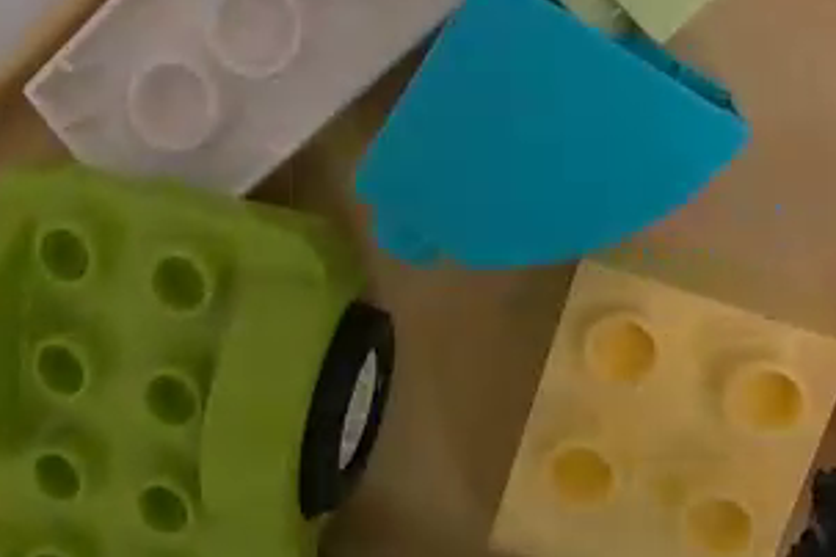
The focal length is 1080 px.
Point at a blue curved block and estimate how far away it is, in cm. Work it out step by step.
Position in the image: (539, 139)
Opposite edges: (414, 79), (645, 225)
Size in pixels = sqrt((645 - 414)^2 + (225 - 79)^2) = 273 px
Real size: about 2.9 cm
Distance from the camera = focal length * real size / size in pixels = 1080 * 2.9 / 273 = 11.5 cm
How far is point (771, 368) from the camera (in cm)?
12.1
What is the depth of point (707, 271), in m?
0.136
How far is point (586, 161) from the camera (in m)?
0.114
